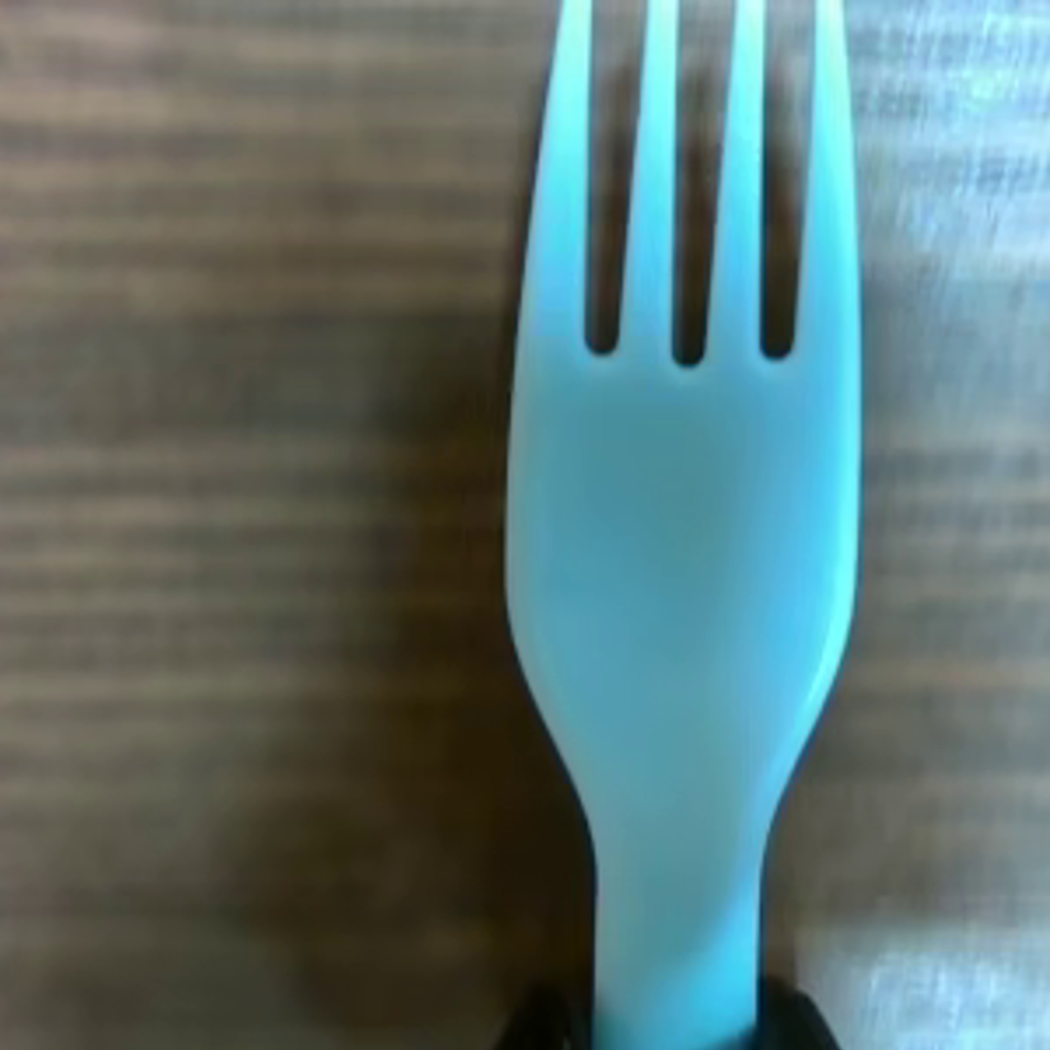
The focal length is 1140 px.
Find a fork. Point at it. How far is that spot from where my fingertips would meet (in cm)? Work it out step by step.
Where the fingertips would meet: at (677, 1036), depth ~ 9.5 cm
Fork: at (687, 467), depth ~ 8.0 cm
Ahead = object depth - fingertip depth = 8.0 - 9.5 = -1.5 cm
Right of the fingertips ~ 0.1 cm
Down from the fingertips ~ -4.5 cm
Total distance = sqrt(ahead**2 + right**2 + down**2) = sqrt((-1.5)**2 + 0.1**2 + (-4.5)**2) = 4.7 cm
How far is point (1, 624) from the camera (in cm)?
8.9
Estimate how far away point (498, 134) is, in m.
0.08
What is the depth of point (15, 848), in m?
0.09
